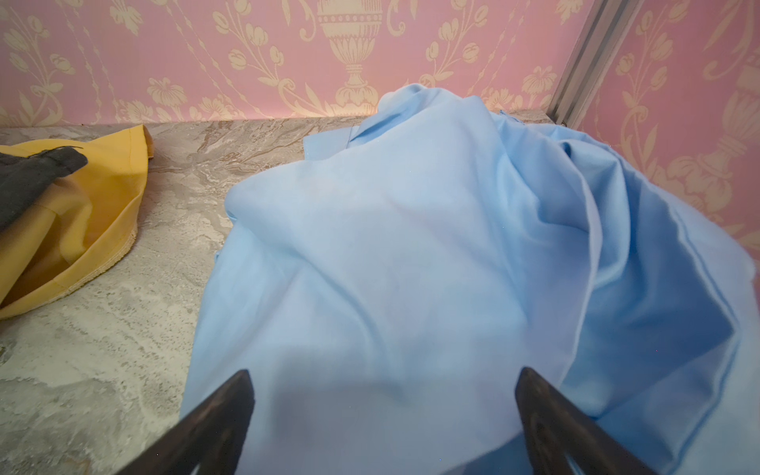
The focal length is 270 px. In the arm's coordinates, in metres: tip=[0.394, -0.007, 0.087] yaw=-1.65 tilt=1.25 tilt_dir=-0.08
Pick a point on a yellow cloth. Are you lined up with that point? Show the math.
Yellow cloth: at (75, 231)
Where the gripper would land if lowered straight down: (381, 431)
Offset right in the image ≈ -0.226 m
Offset up in the image ≈ 0.113 m
Image right, in the arm's axes = (cos(yaw), sin(yaw)) = (cos(-1.65), sin(-1.65)) = (-0.079, -0.997)
Image up, in the arm's axes = (-sin(yaw), cos(yaw)) = (0.997, -0.079)
Move = offset right × image right + offset up × image up = -0.226 × (-0.079, -0.997) + 0.113 × (0.997, -0.079) = (0.131, 0.216) m
New position = tip + move = (0.394, -0.007) + (0.131, 0.216) = (0.525, 0.209) m
Distance to move = √(0.131² + 0.216²) = 0.253 m
Lined up (within 0.02 m)? 0.253 ≥ 0.02, so no
